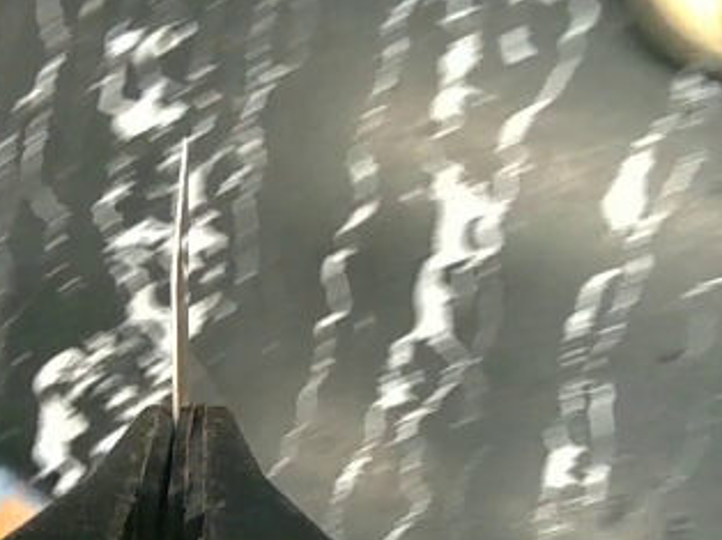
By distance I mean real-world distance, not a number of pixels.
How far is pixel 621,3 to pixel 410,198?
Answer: About 9.7 centimeters, straight-line.
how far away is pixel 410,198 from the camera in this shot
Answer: I'd say 34.2 centimeters.
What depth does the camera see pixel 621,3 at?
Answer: Close to 33.1 centimeters.
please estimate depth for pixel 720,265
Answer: 33.2 centimeters.
